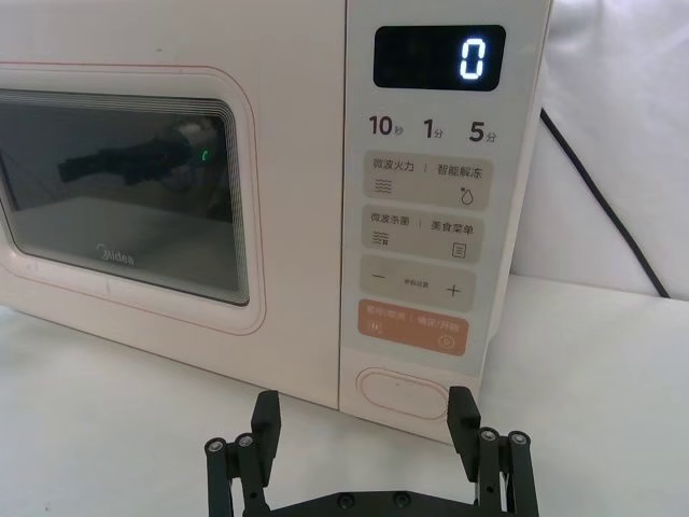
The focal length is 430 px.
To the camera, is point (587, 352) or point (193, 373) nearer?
point (193, 373)

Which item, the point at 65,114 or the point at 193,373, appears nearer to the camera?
the point at 65,114

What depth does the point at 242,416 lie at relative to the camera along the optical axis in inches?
11.25

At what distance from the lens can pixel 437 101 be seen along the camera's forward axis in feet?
0.586

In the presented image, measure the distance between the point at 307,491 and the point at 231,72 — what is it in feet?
0.746

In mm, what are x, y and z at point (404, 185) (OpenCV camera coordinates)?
(28, -35, 198)

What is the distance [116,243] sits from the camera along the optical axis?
29.7cm

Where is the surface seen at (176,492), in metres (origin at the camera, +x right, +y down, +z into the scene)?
(-0.094, 0.129, 0.235)

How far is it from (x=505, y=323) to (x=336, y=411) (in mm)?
195

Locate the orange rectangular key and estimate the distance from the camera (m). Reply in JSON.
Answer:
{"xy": [417, 326], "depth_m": 0.224}

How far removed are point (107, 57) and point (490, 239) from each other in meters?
0.226

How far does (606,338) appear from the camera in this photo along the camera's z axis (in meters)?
0.376

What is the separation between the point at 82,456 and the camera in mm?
255

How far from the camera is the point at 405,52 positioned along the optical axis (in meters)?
0.176

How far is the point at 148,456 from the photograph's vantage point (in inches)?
10.06

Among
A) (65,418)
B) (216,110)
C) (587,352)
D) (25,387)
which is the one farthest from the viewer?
(587,352)

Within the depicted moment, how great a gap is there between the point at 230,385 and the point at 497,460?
0.725ft

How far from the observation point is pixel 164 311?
0.988 feet

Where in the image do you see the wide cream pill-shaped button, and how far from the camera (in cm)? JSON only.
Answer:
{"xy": [401, 393], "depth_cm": 24.6}
